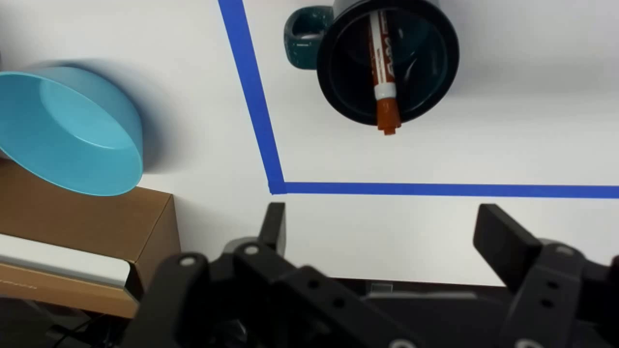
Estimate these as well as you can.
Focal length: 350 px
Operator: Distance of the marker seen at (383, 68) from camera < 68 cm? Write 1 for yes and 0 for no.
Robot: 1
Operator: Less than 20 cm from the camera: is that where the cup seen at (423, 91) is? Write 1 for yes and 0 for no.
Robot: 0
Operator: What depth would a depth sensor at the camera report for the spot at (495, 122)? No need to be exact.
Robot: Roughly 39 cm from the viewpoint.
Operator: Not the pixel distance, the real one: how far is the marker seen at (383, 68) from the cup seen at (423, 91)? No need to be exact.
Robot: About 4 cm.
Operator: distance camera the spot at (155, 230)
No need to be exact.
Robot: That's 51 cm.
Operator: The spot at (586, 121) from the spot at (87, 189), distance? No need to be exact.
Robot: Estimated: 59 cm.
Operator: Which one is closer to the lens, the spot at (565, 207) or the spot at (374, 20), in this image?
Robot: The spot at (374, 20), it seems.
